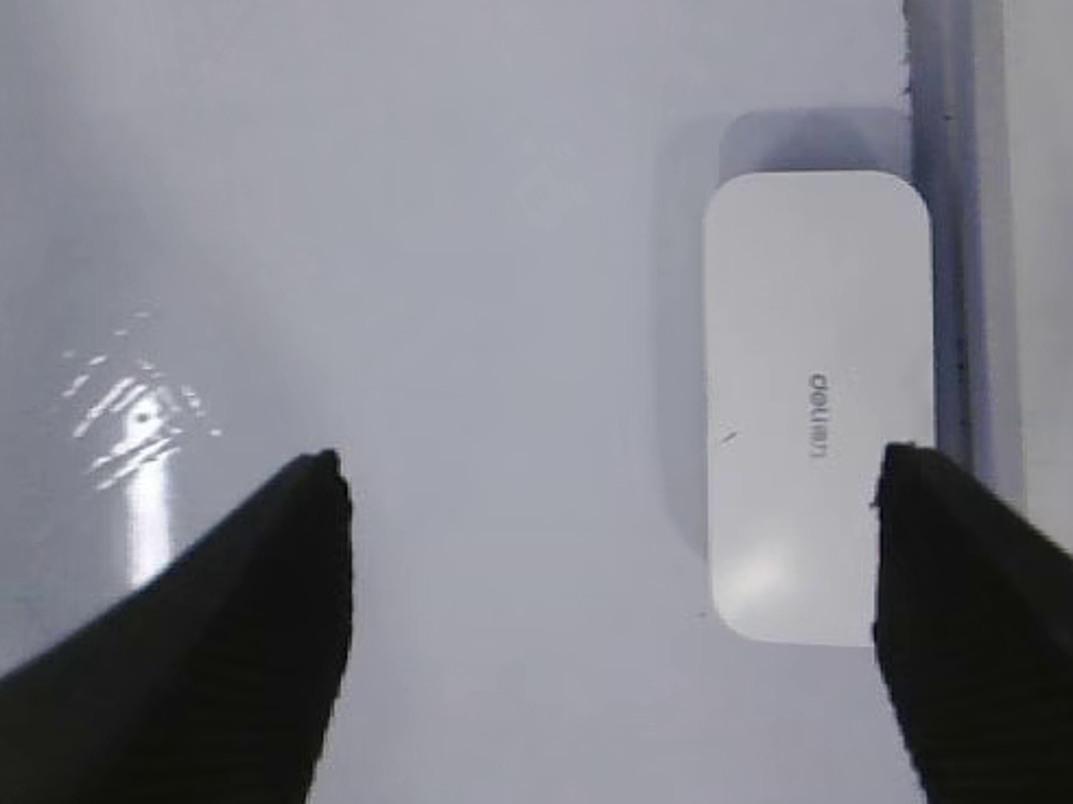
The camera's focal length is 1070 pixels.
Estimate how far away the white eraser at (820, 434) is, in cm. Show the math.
Physical span ~ 13.1 cm
Edge pixels: (816, 172), (824, 642)
Span in pixels = sqrt((824 - 816)**2 + (642 - 172)**2) = 470 px
Distance from the camera = focal length * physical span / span in pixels = 1070 * 13.1 / 470 = 29.8 cm
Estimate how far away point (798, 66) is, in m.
0.321
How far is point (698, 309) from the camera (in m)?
0.328
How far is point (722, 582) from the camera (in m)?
0.303
